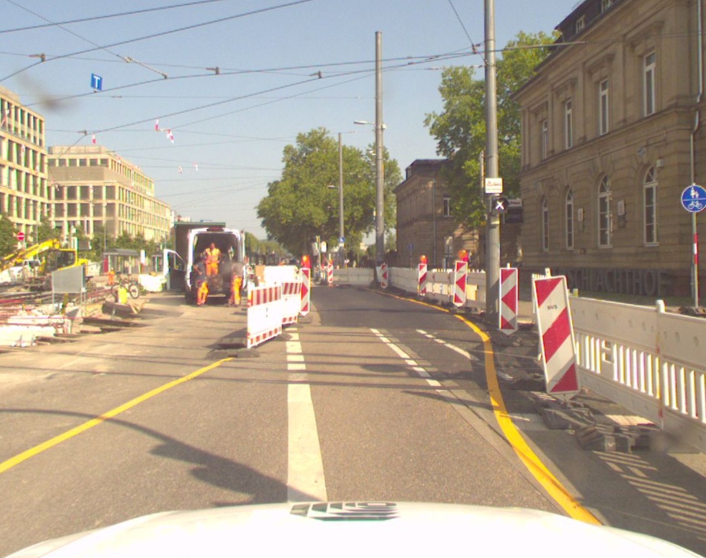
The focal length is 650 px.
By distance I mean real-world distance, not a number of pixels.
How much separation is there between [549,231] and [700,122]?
11.1m

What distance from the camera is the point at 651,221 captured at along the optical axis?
22.5m

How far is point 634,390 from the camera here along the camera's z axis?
5661mm

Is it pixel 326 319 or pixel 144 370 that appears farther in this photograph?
pixel 326 319

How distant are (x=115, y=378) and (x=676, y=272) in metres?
18.0

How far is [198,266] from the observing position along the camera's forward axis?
22342 millimetres

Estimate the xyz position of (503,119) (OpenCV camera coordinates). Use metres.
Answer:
(12.35, -12.98, 53.37)

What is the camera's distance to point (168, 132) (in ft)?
67.3

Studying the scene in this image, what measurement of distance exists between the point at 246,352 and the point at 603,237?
66.9 feet

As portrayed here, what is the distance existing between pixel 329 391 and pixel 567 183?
24171 mm

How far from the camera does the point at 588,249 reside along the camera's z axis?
26.8 m

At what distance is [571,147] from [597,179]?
2.08m

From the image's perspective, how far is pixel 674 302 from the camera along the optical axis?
60.2ft

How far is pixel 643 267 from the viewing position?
2158 centimetres

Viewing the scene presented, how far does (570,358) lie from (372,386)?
2317 millimetres

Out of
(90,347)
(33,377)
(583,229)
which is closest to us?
(33,377)

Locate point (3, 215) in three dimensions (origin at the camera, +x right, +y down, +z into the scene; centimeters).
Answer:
(-3946, -711, 7172)

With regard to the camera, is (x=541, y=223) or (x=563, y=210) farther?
(x=541, y=223)

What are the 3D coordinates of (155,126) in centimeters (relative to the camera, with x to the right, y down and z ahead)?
(-520, -396, 1680)

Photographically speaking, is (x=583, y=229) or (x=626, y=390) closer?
(x=626, y=390)

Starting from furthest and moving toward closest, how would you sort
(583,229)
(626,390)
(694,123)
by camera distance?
(583,229) > (694,123) > (626,390)

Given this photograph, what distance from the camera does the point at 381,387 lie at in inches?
290

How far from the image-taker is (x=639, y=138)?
22.5 meters
